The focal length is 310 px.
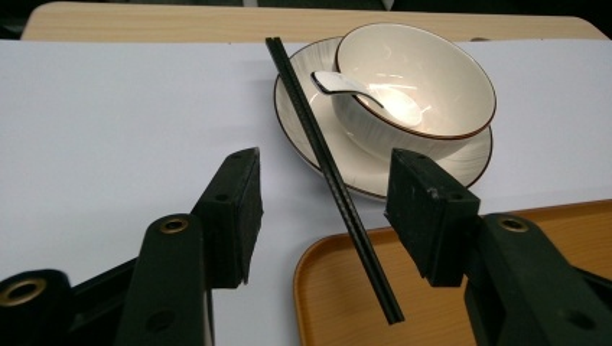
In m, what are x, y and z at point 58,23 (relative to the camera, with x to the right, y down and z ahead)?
(-0.262, -0.158, 0.328)

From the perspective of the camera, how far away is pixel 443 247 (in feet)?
0.261

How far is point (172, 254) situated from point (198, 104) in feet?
0.748

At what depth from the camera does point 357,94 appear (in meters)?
0.191

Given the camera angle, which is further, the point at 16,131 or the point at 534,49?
the point at 534,49

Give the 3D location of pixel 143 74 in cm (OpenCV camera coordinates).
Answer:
(-14.4, -8.8, 27.6)

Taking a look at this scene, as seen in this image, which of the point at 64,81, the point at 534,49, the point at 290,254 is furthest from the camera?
the point at 534,49

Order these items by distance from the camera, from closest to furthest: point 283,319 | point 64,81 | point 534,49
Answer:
point 283,319 → point 64,81 → point 534,49

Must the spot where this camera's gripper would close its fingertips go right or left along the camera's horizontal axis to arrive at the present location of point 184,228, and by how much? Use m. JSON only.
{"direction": "left", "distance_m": 0.037}

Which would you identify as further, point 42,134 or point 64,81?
point 64,81

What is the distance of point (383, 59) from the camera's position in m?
0.258

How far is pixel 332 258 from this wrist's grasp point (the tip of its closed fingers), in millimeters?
109

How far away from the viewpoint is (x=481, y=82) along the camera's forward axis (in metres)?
0.231

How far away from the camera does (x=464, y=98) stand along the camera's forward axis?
239 mm

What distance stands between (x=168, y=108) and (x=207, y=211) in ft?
0.700

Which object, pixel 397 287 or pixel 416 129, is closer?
pixel 397 287

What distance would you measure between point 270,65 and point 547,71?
0.335m

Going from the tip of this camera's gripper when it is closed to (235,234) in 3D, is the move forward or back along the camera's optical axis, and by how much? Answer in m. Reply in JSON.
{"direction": "back", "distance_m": 0.033}

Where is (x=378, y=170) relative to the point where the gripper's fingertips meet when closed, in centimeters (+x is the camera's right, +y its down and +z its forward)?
(4.8, -0.4, 13.8)

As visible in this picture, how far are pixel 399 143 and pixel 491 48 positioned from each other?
28.4 centimetres

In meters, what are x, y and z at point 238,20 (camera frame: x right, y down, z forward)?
(-0.083, -0.188, 0.385)

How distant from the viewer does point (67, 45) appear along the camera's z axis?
278 millimetres

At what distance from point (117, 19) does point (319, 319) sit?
0.380 metres

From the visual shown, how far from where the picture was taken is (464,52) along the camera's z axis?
24.4 centimetres

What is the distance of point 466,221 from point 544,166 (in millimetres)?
279

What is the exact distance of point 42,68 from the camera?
0.853 feet

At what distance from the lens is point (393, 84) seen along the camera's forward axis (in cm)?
27.0
